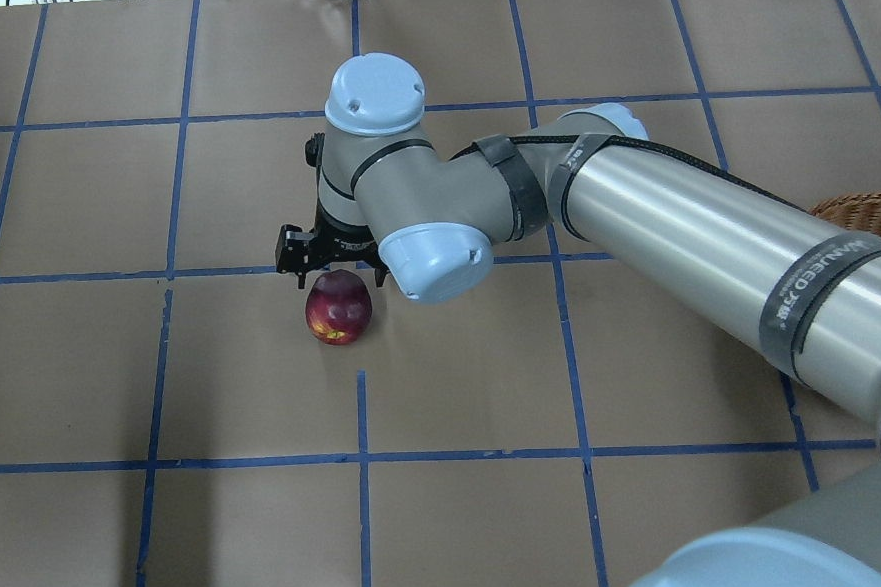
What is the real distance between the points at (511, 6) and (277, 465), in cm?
74.3
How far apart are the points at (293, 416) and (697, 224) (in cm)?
52.1
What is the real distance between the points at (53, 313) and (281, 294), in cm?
28.9
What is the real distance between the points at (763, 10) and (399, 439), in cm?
82.5
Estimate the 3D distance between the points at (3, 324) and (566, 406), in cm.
69.1
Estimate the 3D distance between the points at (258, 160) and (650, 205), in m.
0.62
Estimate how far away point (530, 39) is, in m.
1.02
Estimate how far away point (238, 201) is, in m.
0.94
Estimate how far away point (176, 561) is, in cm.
74.9
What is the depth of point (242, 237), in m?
0.91
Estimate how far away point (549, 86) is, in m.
0.98
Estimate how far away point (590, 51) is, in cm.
99.8
